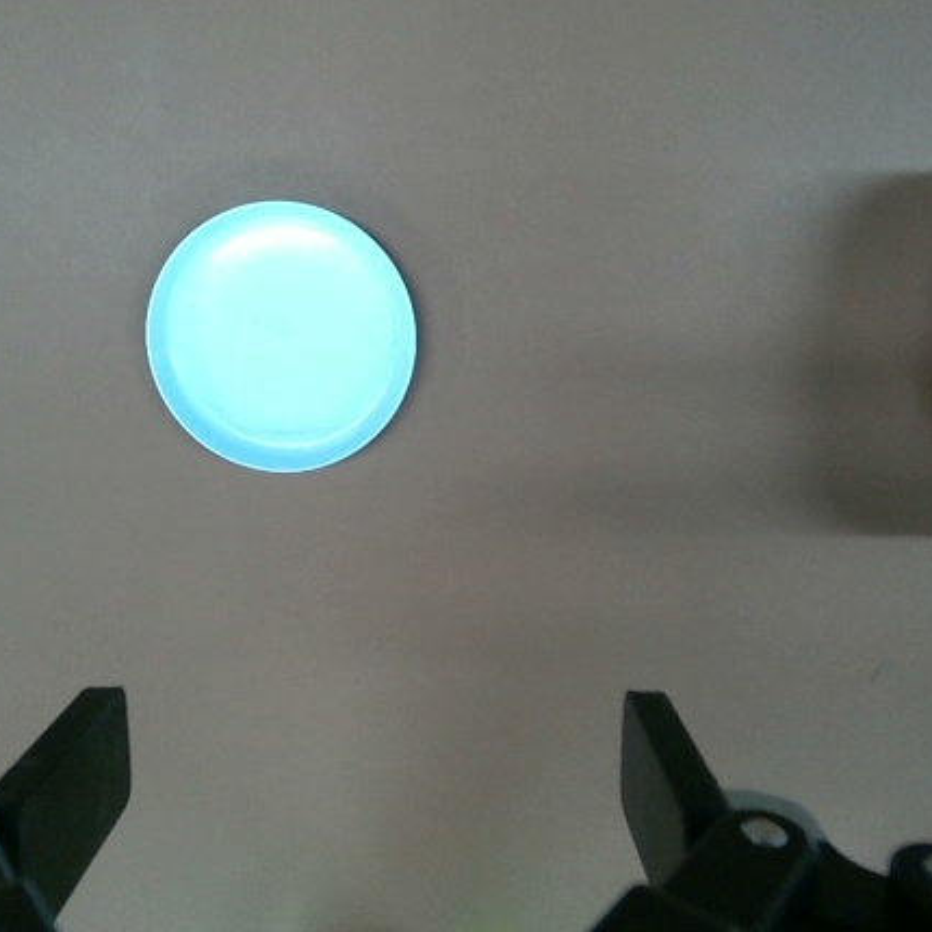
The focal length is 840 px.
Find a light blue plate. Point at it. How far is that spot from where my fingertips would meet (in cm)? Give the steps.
Where the fingertips would meet: at (374, 738), depth ≈ 16.4 cm
Light blue plate: at (278, 315), depth ≈ 58.7 cm
Ahead = object depth - fingertip depth = 58.7 - 16.4 = 42.3 cm
Right of the fingertips ≈ -9.4 cm
Down from the fingertips ≈ -13.6 cm
Distance = √(ahead² + right² + down²) = √(42.3² + (-9.4)² + (-13.6)²) = 45.4 cm
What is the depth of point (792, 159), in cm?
56.8
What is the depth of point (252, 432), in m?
0.60
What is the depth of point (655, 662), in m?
0.64
